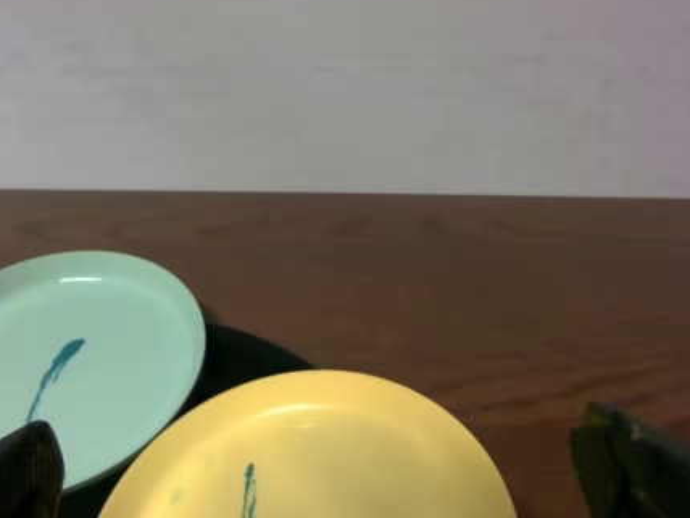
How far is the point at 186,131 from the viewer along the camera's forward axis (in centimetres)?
57.6

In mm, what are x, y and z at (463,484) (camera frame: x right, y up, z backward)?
(55, -106, -248)

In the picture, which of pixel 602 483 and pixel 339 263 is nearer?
pixel 602 483

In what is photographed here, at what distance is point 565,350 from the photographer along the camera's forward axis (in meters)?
0.383

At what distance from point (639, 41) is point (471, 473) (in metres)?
0.502

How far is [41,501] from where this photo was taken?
89 mm

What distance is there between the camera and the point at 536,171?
61.6cm

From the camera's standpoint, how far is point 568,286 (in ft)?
1.502

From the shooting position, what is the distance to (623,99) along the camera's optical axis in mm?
582

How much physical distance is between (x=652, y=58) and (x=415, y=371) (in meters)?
0.441

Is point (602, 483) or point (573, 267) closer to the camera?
point (602, 483)

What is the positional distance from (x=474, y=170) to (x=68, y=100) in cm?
46.2

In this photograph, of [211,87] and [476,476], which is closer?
[476,476]

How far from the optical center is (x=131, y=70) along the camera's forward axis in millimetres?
542

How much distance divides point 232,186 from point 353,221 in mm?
160

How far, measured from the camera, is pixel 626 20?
543 millimetres

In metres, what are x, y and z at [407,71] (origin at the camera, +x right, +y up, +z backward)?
(0.064, 0.195, -0.555)
